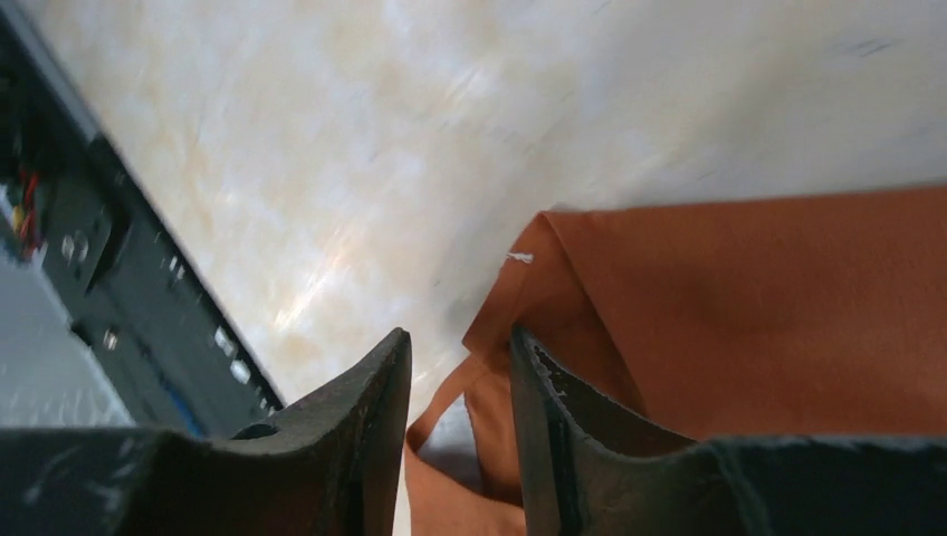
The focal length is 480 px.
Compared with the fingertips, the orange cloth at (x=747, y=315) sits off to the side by 0.071 meters to the right.
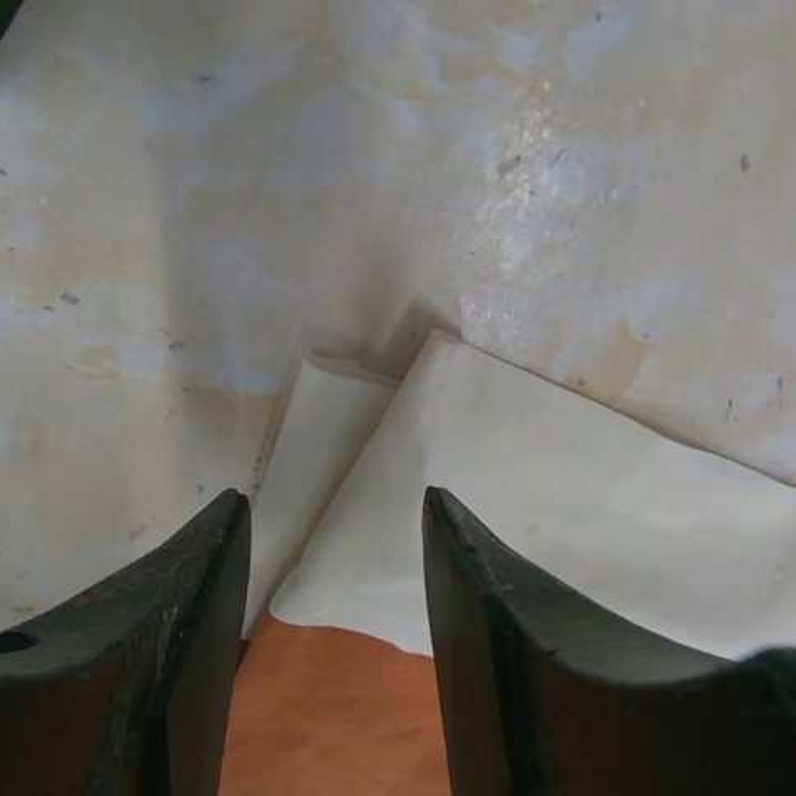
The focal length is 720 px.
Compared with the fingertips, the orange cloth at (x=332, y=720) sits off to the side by 0.002 meters to the left.
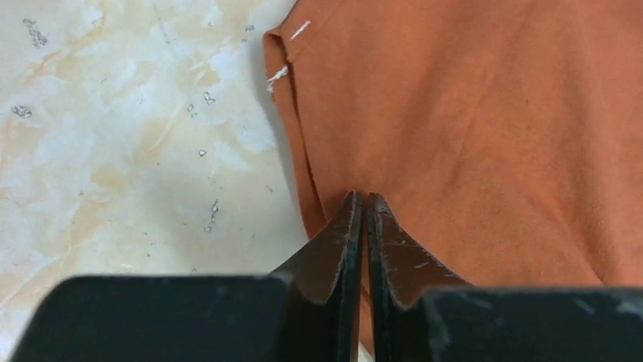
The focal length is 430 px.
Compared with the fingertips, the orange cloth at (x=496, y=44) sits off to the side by 0.050 meters to the right.
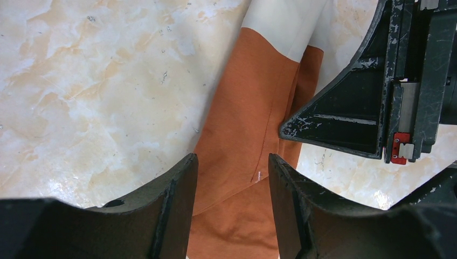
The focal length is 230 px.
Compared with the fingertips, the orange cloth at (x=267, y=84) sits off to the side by 0.031 meters to the right.
